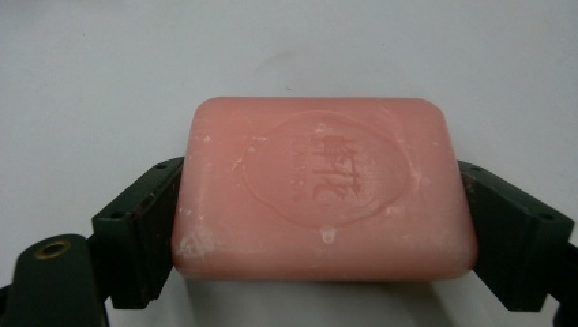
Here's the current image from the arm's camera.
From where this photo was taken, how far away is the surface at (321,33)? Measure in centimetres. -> Roughly 14 centimetres.
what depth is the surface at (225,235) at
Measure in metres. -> Roughly 0.07 metres.
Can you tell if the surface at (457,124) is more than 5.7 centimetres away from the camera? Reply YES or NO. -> YES.
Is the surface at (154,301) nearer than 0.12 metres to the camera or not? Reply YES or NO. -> YES.
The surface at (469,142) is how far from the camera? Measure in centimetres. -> Roughly 12 centimetres.
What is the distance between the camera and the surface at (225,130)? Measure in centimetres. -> Roughly 8 centimetres.
